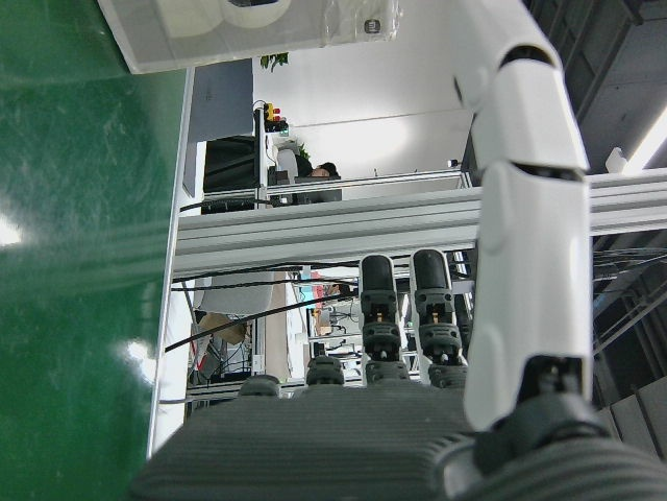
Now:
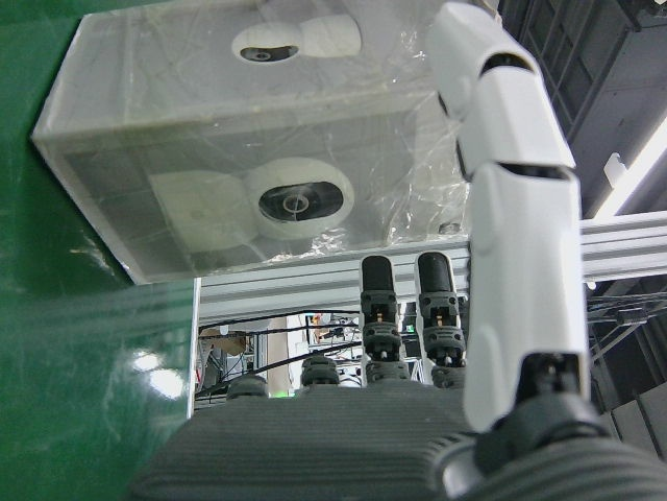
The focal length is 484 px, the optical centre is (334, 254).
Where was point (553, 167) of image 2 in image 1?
on the gripper
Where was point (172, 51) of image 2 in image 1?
out of view
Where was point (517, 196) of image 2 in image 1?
moved
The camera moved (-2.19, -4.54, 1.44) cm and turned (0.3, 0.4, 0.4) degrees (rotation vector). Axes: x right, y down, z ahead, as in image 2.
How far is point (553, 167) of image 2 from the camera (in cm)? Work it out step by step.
Match in image 1: it moves with the camera, so can't triangulate
Depth ≈ 8.3 cm
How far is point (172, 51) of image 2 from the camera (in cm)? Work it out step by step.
Match in image 1: out of view, so can't triangulate
Depth ≈ 17.6 cm
